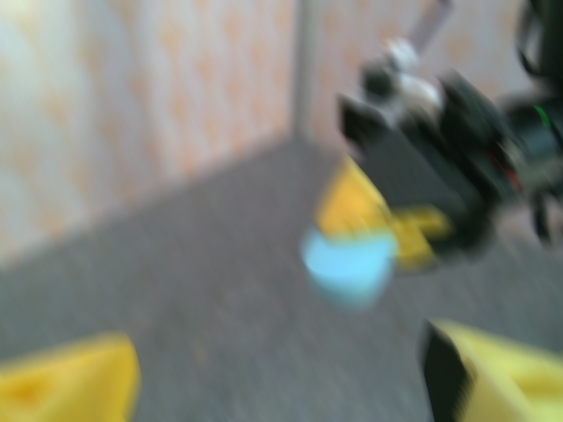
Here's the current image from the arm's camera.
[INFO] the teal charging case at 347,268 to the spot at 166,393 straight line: 360 millimetres
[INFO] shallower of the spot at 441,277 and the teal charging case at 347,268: The teal charging case at 347,268
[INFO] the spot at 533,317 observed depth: 547 millimetres
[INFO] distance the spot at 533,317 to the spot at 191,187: 638 millimetres
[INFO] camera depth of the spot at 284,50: 852 millimetres
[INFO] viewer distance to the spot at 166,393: 434 millimetres
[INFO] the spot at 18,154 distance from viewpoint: 535 millimetres
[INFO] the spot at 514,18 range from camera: 593 millimetres
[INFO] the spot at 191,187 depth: 767 millimetres
